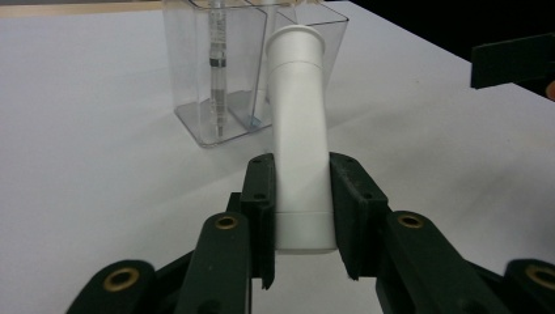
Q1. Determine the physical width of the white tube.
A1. 0.017m

